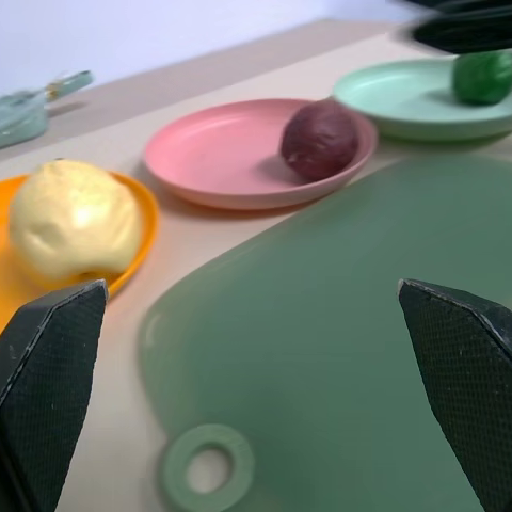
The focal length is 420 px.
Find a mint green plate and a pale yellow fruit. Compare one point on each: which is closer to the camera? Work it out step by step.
Mint green plate: at (404, 95), depth ≈ 45.0 cm
Pale yellow fruit: at (76, 224), depth ≈ 22.5 cm
Compare the depths: 22.5 < 45.0
Answer: pale yellow fruit
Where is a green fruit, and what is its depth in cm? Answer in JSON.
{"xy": [485, 77], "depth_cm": 38.6}
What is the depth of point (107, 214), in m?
0.237
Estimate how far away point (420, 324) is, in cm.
9.1
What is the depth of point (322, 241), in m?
0.270
